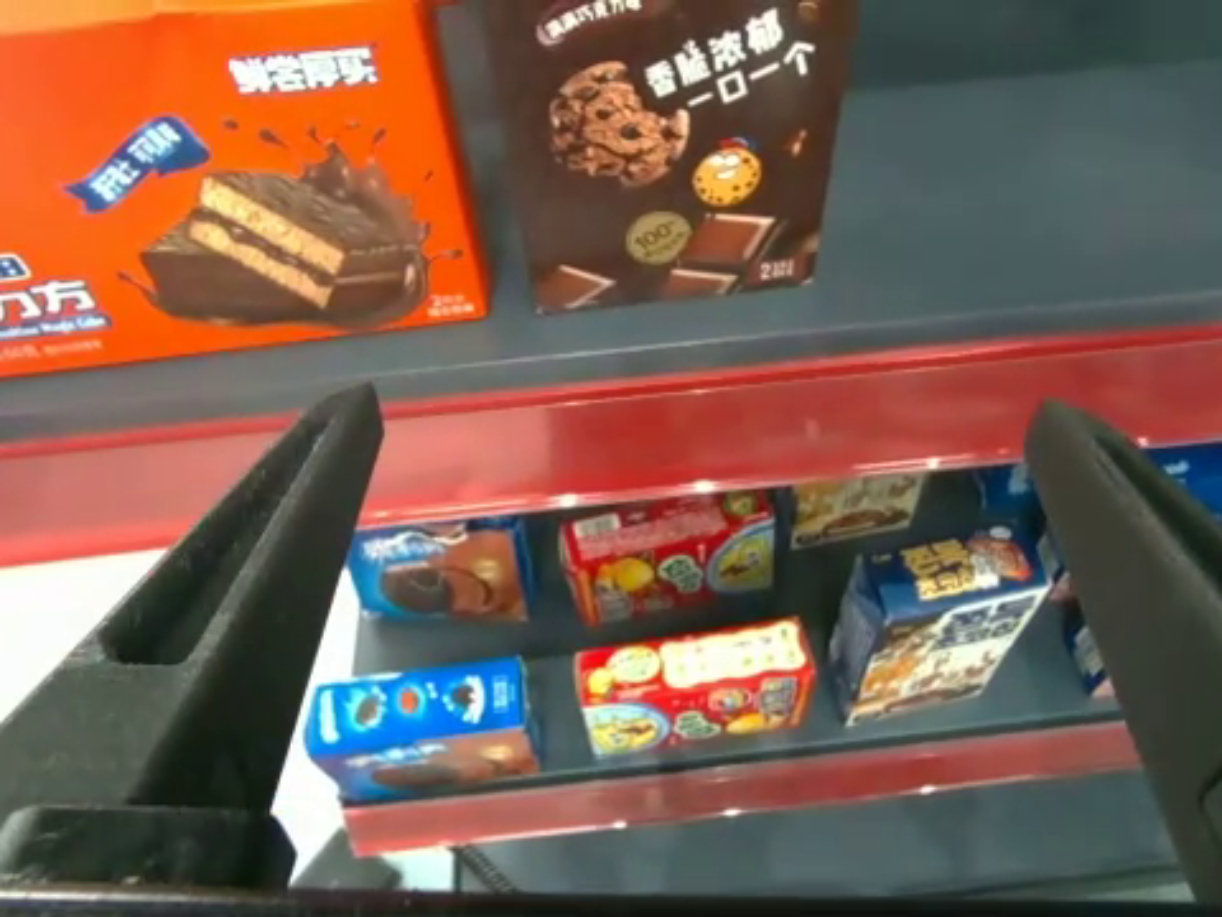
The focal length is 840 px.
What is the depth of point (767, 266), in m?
0.251
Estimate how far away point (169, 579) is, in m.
0.086
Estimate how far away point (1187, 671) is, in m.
0.087
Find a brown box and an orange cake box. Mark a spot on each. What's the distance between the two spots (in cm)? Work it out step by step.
Brown box: pixel (668, 92), depth ≈ 20.4 cm
Orange cake box: pixel (141, 179), depth ≈ 20.7 cm
Gap in the image plane ≈ 13.4 cm
Depth gap = 20.7 − 20.4 = 0.3 cm
Total distance = √(gap in the image plane² + depth gap²) = √(13.4² + 0.3²) = 13.4 cm
